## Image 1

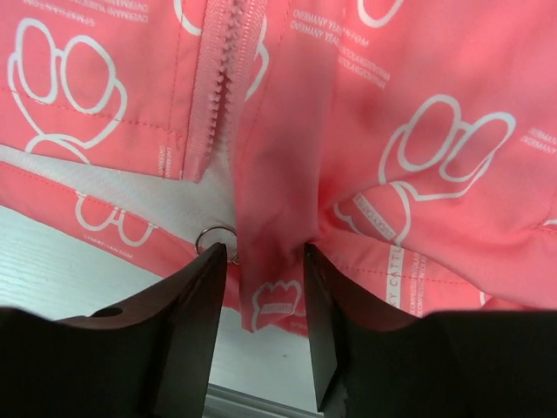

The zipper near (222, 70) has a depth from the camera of 4.5 inches.
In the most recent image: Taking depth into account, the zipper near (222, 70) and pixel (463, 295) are 5.5 inches apart.
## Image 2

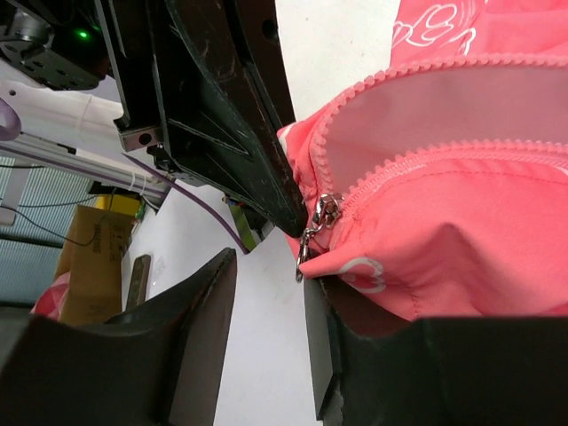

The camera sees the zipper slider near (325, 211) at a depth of 4.8 inches.
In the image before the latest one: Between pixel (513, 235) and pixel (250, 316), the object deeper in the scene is pixel (250, 316).
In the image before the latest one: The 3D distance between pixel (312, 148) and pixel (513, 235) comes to 3.4 inches.
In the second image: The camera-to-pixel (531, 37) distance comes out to 7.5 inches.
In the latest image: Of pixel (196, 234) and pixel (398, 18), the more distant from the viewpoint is pixel (196, 234).
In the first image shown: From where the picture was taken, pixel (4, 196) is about 5.8 inches away.
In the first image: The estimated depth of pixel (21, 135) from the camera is 4.9 inches.
